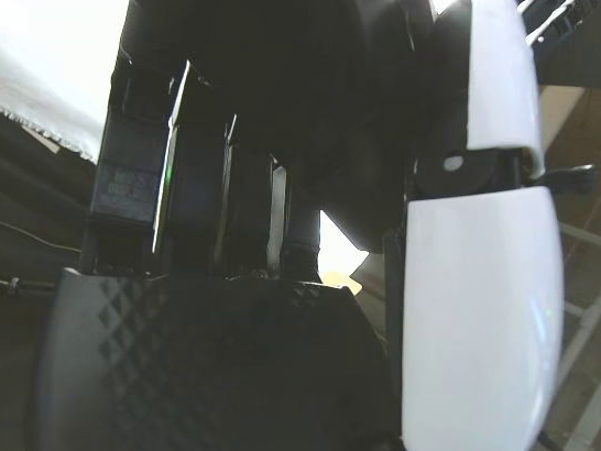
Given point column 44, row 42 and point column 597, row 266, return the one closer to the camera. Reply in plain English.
That's point column 44, row 42.
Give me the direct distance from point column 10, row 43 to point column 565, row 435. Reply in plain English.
Close to 257.1 centimeters.
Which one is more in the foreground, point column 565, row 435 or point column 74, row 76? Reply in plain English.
The nearer one is point column 74, row 76.
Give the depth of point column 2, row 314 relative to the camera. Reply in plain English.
I'd estimate 47.9 centimeters.
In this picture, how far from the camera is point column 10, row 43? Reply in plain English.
Point column 10, row 43 sits about 31.3 centimeters away.
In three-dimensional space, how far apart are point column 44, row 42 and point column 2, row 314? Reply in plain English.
Approximately 35.4 centimeters.
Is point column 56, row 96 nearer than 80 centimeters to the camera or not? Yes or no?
Yes
